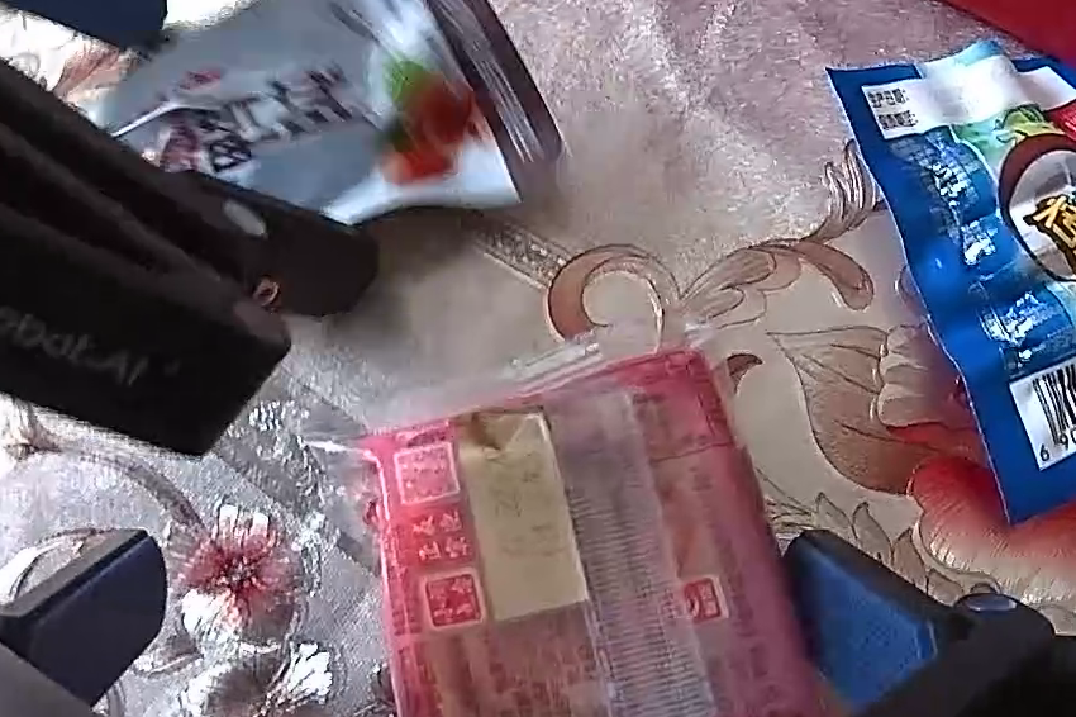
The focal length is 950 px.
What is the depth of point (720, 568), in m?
0.127
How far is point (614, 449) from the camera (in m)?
0.138
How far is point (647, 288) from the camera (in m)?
0.169
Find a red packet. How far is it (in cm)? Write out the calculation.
Position in the image: (593, 635)
Edges: (391, 668), (775, 551)
Apparent size = √((775 − 391)² + (668 − 551)²) = 401 px
True size ≈ 5.8 cm
Distance from the camera = focal length × true size ÷ apparent size = 950 × 5.8 ÷ 401 = 13.7 cm
